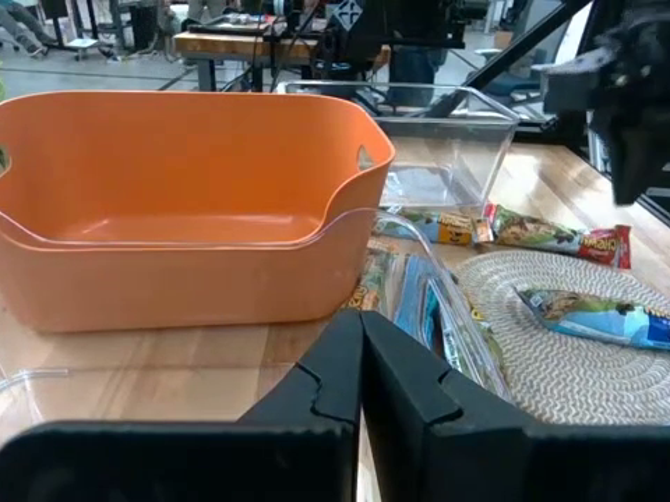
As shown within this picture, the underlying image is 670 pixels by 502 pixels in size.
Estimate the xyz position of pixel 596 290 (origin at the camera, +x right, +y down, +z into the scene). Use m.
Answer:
(0.208, 0.032, 0.362)

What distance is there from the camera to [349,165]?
38.4cm

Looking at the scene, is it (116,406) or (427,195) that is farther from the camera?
(427,195)

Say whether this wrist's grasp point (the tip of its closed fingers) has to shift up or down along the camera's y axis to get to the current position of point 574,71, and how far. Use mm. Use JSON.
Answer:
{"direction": "up", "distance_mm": 157}

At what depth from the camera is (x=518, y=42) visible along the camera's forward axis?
2.161 feet

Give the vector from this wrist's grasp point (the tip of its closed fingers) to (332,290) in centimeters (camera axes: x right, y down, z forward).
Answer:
(-0.9, 0.7, 19.6)

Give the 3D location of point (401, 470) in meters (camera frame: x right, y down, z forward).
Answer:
(0.010, 0.035, 0.071)

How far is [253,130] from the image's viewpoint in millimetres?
408

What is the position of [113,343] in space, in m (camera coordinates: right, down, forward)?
(-0.143, 0.060, 0.286)

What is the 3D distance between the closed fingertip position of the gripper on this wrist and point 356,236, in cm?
17.8

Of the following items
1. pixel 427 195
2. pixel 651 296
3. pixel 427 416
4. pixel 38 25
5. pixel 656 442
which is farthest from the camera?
pixel 38 25

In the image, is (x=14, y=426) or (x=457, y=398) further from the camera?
(x=14, y=426)

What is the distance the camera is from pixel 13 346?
0.279 metres

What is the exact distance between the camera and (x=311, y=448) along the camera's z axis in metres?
0.034

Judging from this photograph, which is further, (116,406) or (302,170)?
(302,170)

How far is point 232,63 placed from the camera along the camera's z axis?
1.632 meters

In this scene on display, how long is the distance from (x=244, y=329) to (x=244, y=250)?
6.7 cm

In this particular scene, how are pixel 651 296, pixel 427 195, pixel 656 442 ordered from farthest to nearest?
pixel 427 195 > pixel 651 296 > pixel 656 442

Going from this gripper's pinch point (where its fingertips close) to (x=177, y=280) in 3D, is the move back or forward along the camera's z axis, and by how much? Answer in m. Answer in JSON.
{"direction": "forward", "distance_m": 0.164}

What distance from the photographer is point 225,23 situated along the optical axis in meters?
1.694

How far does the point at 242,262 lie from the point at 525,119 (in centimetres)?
61.1

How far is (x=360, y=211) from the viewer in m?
0.273

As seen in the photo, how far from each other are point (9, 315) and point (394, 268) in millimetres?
285

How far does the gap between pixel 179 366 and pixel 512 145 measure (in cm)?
59.0

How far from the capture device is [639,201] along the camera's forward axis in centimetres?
52.7

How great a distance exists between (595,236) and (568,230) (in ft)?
0.078

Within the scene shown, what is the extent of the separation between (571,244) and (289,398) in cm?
40.5
